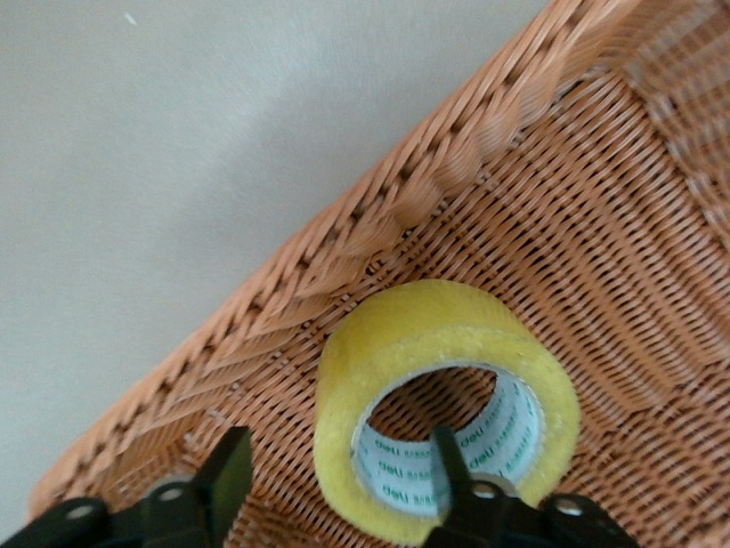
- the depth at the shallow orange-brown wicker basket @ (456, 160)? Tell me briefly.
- 149 mm, roughly.
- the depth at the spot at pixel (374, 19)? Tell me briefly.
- 179 mm, roughly.
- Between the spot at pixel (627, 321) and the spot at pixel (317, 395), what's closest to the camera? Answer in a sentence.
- That's the spot at pixel (317, 395).
